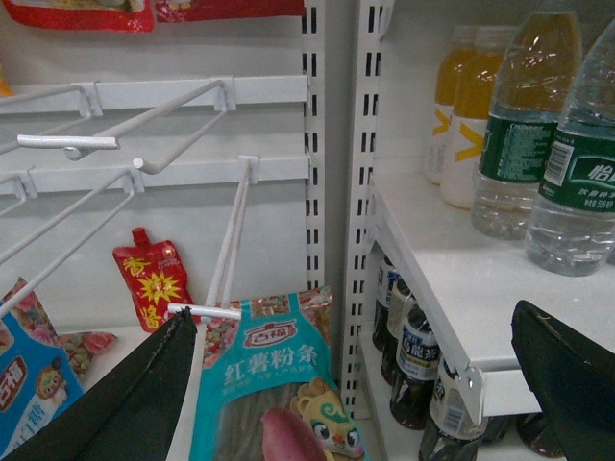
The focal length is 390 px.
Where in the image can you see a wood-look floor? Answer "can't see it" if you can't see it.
can't see it
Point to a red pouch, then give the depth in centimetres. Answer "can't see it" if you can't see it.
x=154, y=284, 56.5 cm
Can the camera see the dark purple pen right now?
No
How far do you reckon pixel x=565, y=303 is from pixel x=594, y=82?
Around 16.4 cm
